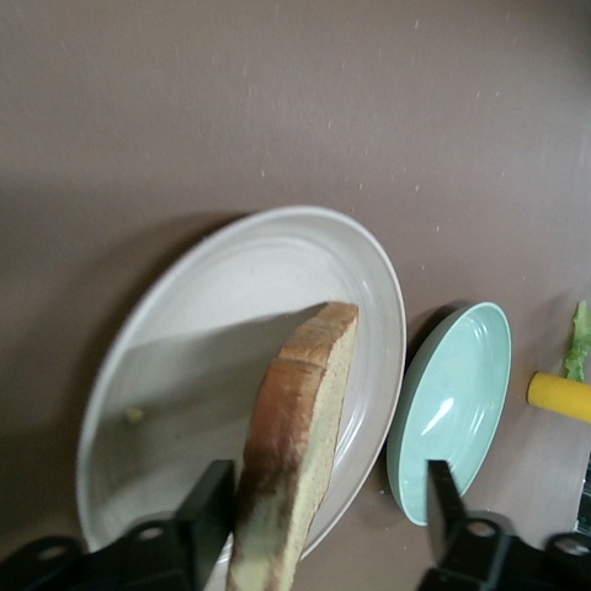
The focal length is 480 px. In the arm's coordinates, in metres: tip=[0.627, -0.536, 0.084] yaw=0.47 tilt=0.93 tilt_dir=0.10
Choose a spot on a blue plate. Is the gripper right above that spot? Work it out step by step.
Blue plate: at (453, 388)
Spot straight below the gripper: (193, 400)
Offset right in the picture ≈ 0.258 m
Offset up in the picture ≈ -0.126 m, ignoring height (the point only appears above the landing spot because of the viewpoint)
Picture right, in the arm's axes = (cos(yaw), sin(yaw)) = (cos(0.47), sin(0.47)) = (0.892, 0.453)
Picture up, in the arm's axes = (-sin(yaw), cos(yaw)) = (-0.453, 0.892)
Move = offset right × picture right + offset up × picture up = 0.258 × (0.892, 0.453) + (-0.126) × (-0.453, 0.892) = (0.287, 0.004) m
Target = tip + move = (0.627, -0.536) + (0.287, 0.004) = (0.914, -0.532) m
Distance to move = √(0.287² + 0.004²) = 0.287 m
Lined up (within 0.02 m)? 0.287 ≥ 0.02, so no
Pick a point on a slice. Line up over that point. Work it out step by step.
Slice: at (292, 436)
Spot straight below the gripper: (193, 400)
Offset right in the picture ≈ -0.012 m, ignoring height (the point only appears right of the landing spot because of the viewpoint)
Offset up in the picture ≈ 0.026 m, ignoring height (the point only appears below the landing spot because of the viewpoint)
Picture right, in the arm's axes = (cos(yaw), sin(yaw)) = (cos(0.47), sin(0.47)) = (0.892, 0.453)
Picture up, in the arm's axes = (-sin(yaw), cos(yaw)) = (-0.453, 0.892)
Move = offset right × picture right + offset up × picture up = -0.012 × (0.892, 0.453) + 0.026 × (-0.453, 0.892) = (-0.022, 0.018) m
Target = tip + move = (0.627, -0.536) + (-0.022, 0.018) = (0.605, -0.518) m
Distance to move = √((-0.022)² + 0.018²) = 0.028 m
Lined up already (within 0.02 m)? 0.028 ≥ 0.02, so no
